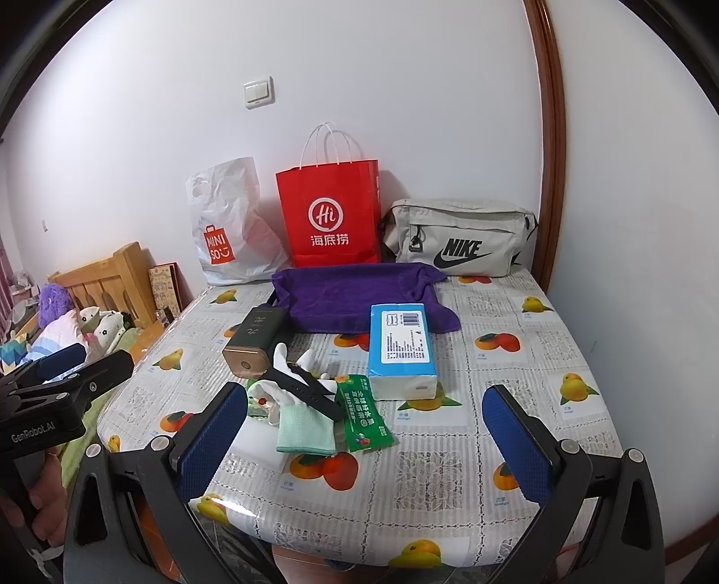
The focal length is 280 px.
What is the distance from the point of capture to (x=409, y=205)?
0.608 metres

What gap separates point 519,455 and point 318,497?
0.883 feet

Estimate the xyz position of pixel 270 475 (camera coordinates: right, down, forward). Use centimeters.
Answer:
(-11.6, 20.7, 27.6)

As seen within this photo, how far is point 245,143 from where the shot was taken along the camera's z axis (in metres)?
0.647

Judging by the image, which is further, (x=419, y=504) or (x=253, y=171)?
(x=253, y=171)

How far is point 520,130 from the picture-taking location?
0.558 metres

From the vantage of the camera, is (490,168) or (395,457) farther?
(490,168)

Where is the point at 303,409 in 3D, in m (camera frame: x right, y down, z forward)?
(-0.073, 0.121, 0.304)

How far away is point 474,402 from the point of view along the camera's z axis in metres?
0.351

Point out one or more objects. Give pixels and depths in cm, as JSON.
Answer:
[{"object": "white glove", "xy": [287, 373], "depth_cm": 34.7}, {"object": "purple towel", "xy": [355, 297], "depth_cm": 59.9}, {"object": "green cloth", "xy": [305, 429], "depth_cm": 29.4}, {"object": "tissue pack", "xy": [401, 351], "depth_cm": 37.1}, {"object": "black strap", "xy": [310, 391], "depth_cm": 31.9}, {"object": "green packet", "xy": [365, 418], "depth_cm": 33.7}]

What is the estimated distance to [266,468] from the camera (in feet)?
0.937

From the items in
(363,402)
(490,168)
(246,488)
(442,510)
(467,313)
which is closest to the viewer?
(442,510)

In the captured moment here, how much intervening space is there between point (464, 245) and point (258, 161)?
0.609m

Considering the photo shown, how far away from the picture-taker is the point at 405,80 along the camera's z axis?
0.532m

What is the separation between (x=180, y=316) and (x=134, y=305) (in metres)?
0.594

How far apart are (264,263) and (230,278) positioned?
0.373ft

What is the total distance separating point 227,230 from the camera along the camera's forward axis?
586 mm

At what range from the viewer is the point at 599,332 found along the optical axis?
18.82 inches
